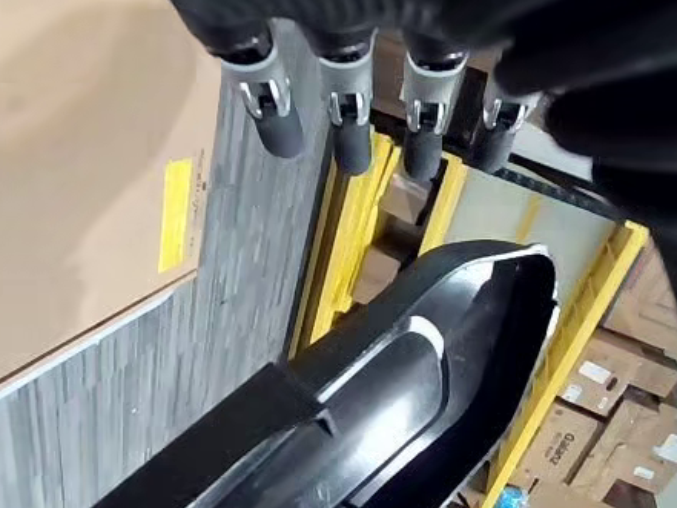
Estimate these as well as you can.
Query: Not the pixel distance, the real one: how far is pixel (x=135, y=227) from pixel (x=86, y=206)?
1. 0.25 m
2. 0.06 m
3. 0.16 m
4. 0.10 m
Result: 2
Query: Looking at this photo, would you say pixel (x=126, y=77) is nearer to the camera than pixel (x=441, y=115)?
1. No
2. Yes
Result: 1
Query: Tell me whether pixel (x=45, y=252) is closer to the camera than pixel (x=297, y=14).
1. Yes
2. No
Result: 2
